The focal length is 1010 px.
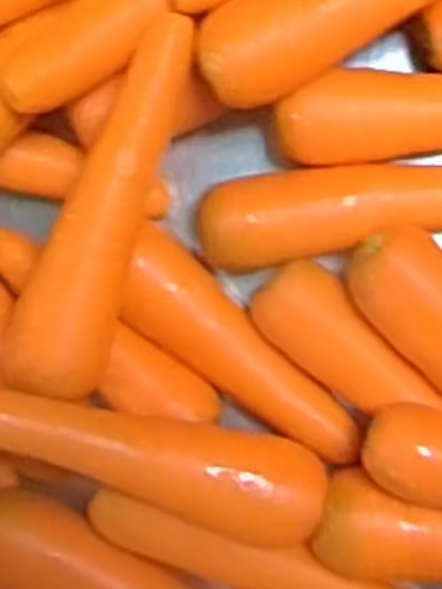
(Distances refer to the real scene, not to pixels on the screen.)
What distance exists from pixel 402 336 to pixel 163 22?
7.32 inches

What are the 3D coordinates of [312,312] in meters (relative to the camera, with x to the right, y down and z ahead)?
(0.045, 0.008, 0.497)

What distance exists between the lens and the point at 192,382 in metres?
0.518

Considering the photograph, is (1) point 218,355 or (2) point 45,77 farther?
(1) point 218,355

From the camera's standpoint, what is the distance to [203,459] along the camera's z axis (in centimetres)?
46.9

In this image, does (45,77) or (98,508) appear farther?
(98,508)

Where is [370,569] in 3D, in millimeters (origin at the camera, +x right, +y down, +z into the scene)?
(72, 131, 489)

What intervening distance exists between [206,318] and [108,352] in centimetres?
5.1

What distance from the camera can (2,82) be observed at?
465mm

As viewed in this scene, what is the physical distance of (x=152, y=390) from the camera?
0.515 m

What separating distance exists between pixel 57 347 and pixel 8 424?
4.3cm

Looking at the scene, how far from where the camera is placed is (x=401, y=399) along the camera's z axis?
1.607 feet

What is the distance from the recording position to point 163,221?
1.777 ft

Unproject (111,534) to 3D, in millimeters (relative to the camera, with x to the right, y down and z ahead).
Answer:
(-53, 118, 516)

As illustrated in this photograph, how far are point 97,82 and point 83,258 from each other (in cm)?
8.1

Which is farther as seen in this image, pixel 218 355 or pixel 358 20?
pixel 218 355

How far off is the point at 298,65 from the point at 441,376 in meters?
0.163

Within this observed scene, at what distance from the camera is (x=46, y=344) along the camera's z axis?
18.69 inches

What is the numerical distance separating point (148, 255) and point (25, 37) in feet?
0.388

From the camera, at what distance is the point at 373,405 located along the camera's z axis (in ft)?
1.621

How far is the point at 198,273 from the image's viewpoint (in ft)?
1.675
